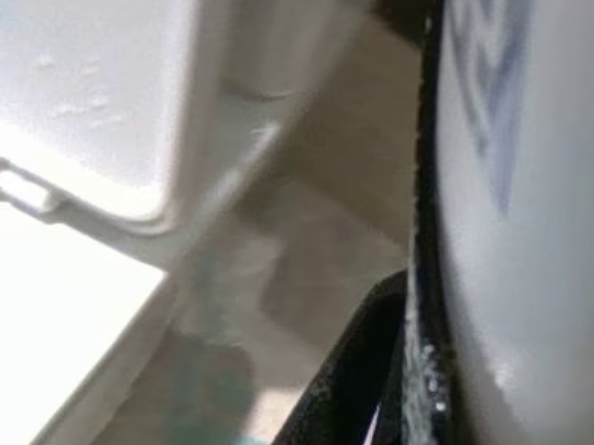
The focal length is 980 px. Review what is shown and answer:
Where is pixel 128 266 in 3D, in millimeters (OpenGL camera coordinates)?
(-69, -20, -444)

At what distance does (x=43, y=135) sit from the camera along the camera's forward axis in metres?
0.407

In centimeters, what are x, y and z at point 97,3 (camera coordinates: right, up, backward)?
(-6.0, 6.8, -34.5)

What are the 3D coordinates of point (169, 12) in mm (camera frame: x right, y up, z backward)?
(-37, 64, -334)

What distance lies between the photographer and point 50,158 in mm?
412

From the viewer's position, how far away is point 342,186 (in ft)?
3.098

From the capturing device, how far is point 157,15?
1.108 feet

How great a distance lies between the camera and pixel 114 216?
42.2 cm

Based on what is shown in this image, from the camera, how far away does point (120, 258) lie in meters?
0.445

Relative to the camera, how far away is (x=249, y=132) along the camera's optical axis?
18.29 inches

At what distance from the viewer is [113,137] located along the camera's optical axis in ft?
1.273

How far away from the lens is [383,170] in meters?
0.897
